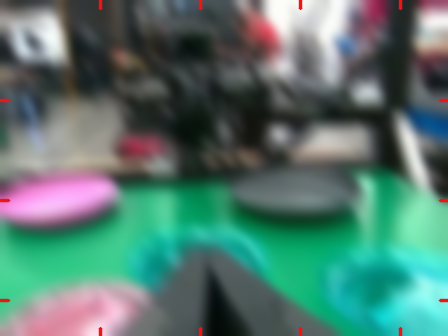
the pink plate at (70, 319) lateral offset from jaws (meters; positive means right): -0.106
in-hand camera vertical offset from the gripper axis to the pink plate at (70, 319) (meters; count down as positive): 0.182
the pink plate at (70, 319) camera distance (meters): 0.387
